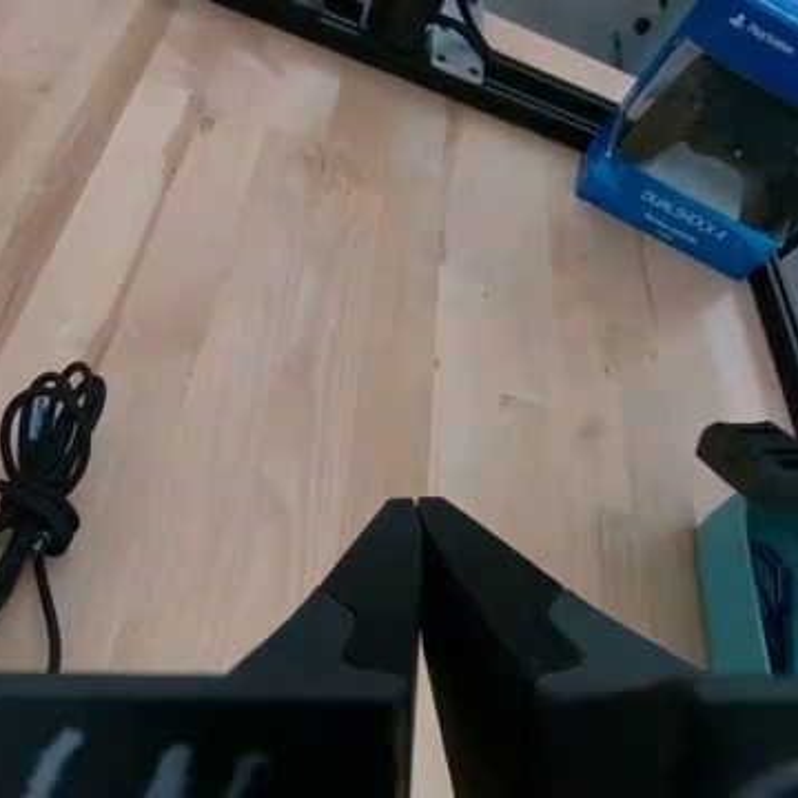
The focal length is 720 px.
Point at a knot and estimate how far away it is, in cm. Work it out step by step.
Location: (41, 508)
Edges: (9, 481), (72, 540)
Span in pixels = √((72 − 9)² + (540 − 481)²) = 86 px
Real span ≈ 3.5 cm
Distance = focal length × real span / span in pixels = 720 × 3.5 / 86 = 29.3 cm
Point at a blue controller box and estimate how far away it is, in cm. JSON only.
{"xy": [774, 100], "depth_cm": 50.7}
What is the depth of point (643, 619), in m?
0.399
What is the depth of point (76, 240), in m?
0.404
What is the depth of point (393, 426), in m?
0.410
